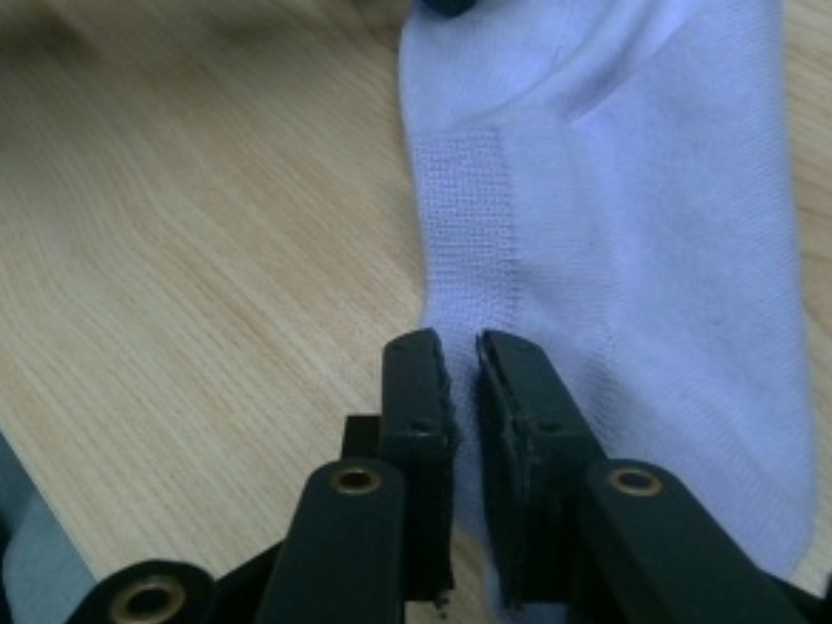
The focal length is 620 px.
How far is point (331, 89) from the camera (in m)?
0.146
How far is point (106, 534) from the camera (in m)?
0.116
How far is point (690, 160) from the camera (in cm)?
9.6
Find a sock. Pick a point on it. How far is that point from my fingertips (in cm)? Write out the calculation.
Where the fingertips would meet: pixel (455, 377), depth ≈ 11.2 cm
Sock: pixel (594, 109), depth ≈ 10.9 cm
Forward = object depth − fingertip depth = 10.9 − 11.2 = -0.3 cm
Right of the fingertips ≈ 2.4 cm
Down from the fingertips ≈ -4.7 cm
Total distance = √(forward² + right² + down²) = √((-0.3)² + 2.4² + (-4.7)²) = 5.3 cm
